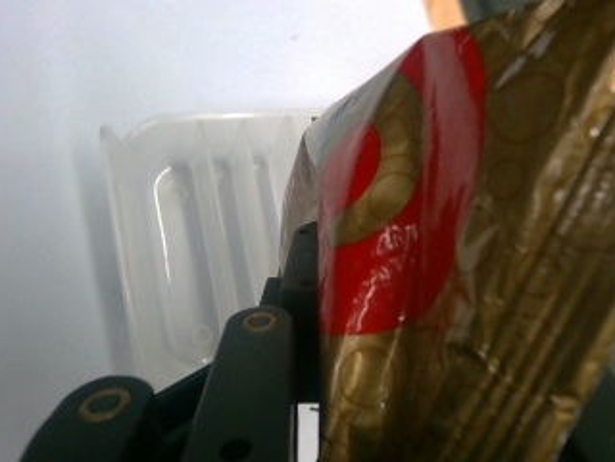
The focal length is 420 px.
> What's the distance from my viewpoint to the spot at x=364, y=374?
6.9 cm
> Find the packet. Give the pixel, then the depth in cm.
x=508, y=239, 5.1 cm
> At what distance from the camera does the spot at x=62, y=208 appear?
24.9 cm
